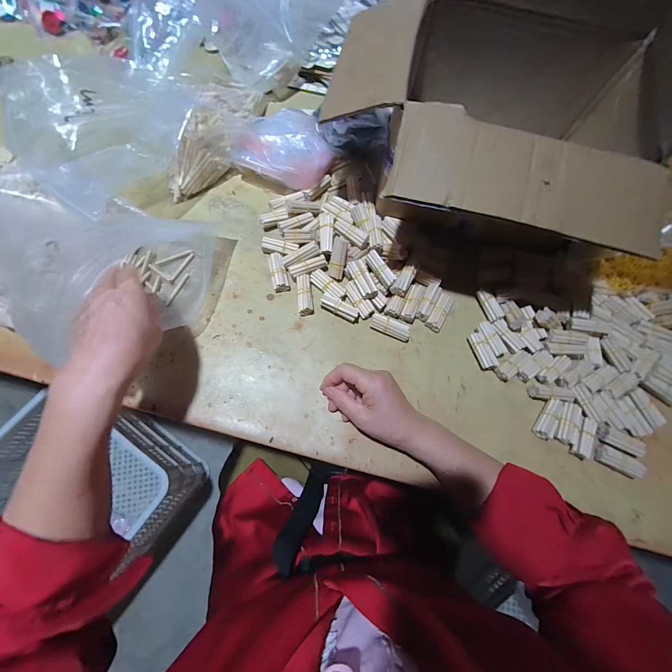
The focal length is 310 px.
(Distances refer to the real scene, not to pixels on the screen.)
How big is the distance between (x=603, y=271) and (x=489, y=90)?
1.124ft

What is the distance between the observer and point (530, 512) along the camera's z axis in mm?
305

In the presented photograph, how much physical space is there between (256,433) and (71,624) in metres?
0.207

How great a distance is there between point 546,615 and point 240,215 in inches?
24.28

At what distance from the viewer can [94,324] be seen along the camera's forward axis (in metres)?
0.283

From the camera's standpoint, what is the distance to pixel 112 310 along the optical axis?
292 mm

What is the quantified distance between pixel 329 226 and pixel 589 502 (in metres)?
0.504

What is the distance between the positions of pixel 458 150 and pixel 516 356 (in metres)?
0.279

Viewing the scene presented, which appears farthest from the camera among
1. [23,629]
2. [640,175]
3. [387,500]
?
[387,500]

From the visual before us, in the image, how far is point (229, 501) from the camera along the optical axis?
52.6 centimetres

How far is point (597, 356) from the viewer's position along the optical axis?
44.0cm

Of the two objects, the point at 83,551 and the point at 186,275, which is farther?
the point at 186,275

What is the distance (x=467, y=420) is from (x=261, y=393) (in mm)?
276

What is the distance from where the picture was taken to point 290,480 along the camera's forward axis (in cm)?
54.4

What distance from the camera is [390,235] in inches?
18.35

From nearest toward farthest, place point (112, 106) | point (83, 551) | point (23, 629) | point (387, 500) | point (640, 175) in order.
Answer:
1. point (23, 629)
2. point (83, 551)
3. point (640, 175)
4. point (112, 106)
5. point (387, 500)

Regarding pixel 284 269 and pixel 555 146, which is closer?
pixel 555 146

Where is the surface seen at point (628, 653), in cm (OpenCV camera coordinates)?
(21.7, 23.6, 22.8)

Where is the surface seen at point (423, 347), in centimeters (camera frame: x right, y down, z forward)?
(12.6, 1.7, 44.0)

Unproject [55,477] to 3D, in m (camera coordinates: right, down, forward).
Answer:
(-0.228, 0.115, 0.250)

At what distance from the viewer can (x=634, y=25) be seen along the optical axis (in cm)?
39.4

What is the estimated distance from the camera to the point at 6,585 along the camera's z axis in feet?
0.743

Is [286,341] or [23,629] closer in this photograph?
[23,629]
